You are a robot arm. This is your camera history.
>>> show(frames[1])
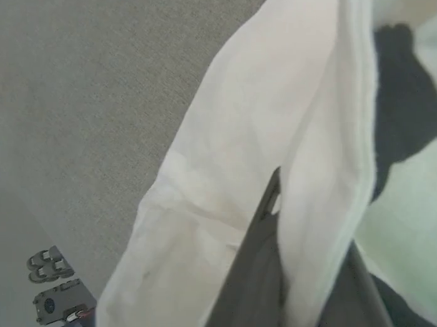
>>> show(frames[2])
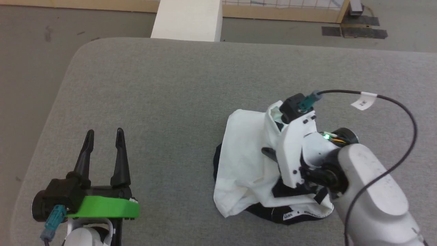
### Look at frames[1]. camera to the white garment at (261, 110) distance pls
16.3 cm

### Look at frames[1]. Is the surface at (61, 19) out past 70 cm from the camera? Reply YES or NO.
NO

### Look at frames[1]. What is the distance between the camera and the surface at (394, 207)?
13.0 cm

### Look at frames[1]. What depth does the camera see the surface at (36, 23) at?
29.0 cm

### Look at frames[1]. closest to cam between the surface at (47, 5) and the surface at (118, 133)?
The surface at (118, 133)

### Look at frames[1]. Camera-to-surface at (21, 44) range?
29.9 cm

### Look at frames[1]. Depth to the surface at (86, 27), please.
25.4 cm

